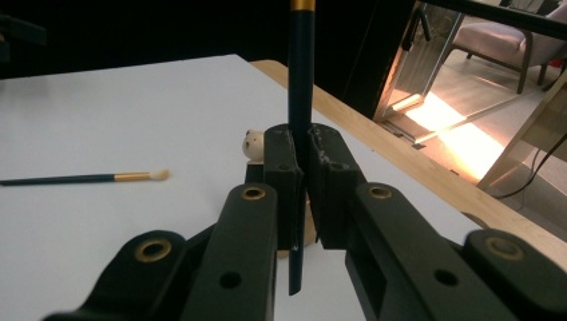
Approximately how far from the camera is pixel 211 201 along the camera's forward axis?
307 mm

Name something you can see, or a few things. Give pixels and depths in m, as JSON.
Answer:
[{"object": "handle", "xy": [298, 100], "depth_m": 0.102}]

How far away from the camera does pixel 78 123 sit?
38.4cm

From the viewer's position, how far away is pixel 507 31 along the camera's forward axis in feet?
9.025

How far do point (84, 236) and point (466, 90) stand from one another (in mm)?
3090

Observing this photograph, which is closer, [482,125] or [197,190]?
[197,190]

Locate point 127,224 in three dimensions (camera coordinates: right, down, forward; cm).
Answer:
(-14.6, 6.0, 27.2)

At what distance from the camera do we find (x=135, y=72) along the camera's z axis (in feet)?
1.709

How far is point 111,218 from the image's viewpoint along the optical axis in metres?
0.275

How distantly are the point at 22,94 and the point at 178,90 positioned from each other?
0.219m

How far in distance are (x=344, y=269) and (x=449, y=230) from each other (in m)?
0.138

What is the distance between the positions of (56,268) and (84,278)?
26 mm

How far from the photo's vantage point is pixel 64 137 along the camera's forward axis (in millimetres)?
360

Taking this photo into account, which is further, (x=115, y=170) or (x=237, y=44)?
(x=237, y=44)

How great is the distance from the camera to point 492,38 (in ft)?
8.975

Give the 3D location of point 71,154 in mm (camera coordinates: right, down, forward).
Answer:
(-246, -6, 337)

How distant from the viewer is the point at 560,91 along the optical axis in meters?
1.106

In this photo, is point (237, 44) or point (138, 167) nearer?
point (138, 167)
